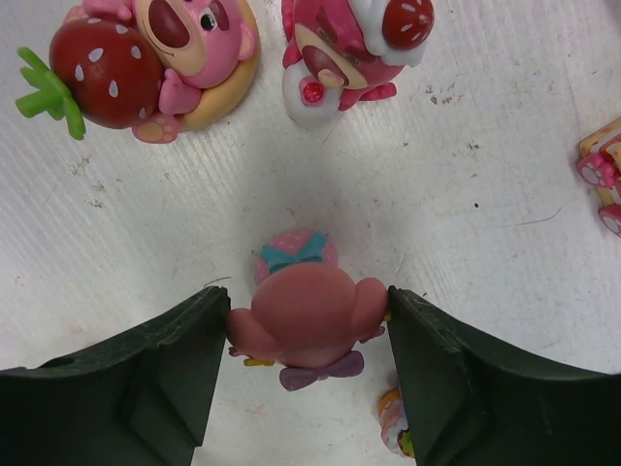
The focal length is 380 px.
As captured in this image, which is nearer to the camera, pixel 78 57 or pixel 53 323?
pixel 78 57

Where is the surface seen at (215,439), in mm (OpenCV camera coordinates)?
(-51, 114, 208)

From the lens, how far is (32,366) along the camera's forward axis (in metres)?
0.193

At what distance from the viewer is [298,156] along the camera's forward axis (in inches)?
6.25

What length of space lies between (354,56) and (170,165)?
9.4 cm

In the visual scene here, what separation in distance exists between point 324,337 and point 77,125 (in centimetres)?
9.6

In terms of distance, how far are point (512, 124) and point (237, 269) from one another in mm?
133

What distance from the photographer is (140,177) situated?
16.2 cm

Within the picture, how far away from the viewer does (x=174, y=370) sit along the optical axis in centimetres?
9.2

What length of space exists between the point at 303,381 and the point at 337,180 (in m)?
0.081

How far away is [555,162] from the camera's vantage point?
159 mm

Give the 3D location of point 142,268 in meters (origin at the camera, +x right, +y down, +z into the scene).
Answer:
(-0.077, 0.017, 0.175)

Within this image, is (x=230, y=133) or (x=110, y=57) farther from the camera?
(x=230, y=133)

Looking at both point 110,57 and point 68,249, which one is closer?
point 110,57

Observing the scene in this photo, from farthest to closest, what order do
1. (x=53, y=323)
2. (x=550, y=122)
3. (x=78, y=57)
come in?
(x=53, y=323), (x=550, y=122), (x=78, y=57)

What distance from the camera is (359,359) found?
0.131 meters

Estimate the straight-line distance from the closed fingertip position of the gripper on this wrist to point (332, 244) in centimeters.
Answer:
2.7

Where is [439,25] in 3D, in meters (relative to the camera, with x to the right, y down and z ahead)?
(0.049, -0.078, 0.143)

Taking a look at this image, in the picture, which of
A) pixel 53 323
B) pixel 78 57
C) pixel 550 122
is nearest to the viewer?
pixel 78 57

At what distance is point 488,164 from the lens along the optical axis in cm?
16.0

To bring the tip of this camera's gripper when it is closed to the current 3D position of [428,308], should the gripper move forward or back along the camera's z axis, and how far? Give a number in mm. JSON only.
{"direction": "back", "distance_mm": 36}

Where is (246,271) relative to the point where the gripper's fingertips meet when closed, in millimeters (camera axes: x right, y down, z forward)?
(-25, 0, 26)

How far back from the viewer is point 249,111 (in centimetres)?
15.3

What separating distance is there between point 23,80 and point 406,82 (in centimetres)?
15.1

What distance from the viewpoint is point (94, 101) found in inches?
4.07

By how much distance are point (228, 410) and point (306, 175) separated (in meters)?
0.132

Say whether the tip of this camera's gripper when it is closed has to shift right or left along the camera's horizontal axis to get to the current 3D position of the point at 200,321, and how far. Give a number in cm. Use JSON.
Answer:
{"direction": "left", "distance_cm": 2.9}
